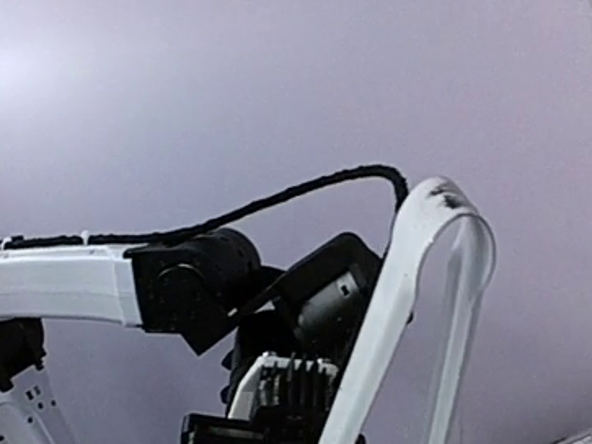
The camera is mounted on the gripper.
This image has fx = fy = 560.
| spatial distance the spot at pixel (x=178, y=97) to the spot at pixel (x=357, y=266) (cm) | 41.9 |
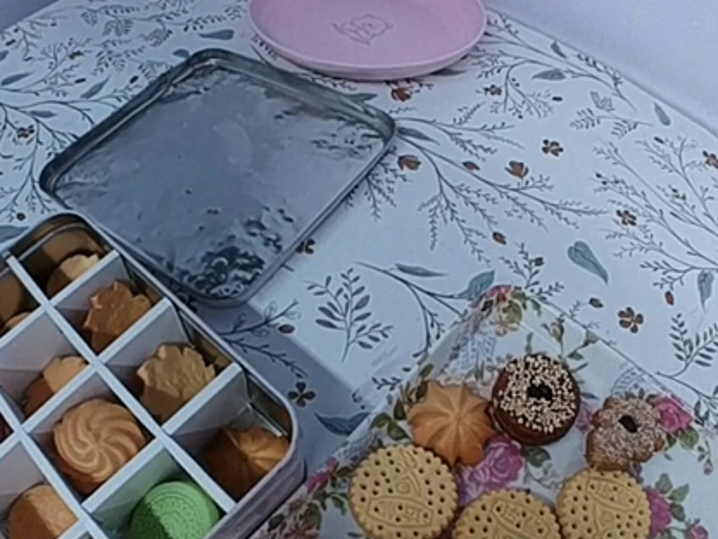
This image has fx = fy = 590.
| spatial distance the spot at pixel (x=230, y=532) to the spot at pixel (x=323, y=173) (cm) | 23.4 |
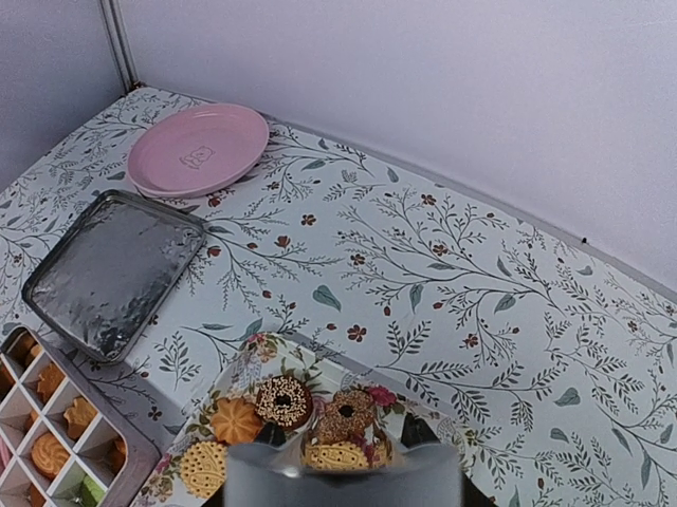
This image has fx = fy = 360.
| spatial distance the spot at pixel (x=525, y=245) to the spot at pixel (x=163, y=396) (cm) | 41.0 |
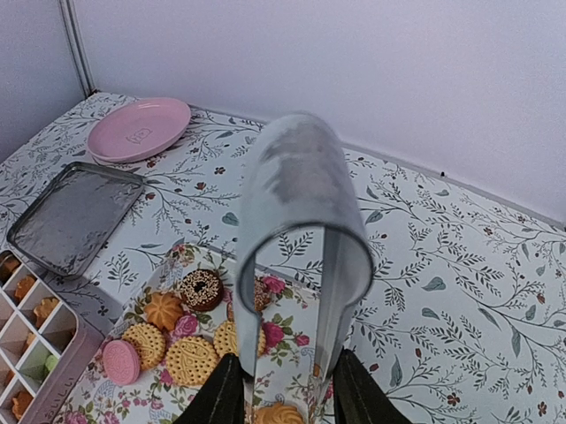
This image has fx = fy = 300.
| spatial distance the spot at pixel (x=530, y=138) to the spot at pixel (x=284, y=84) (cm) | 41.3 |
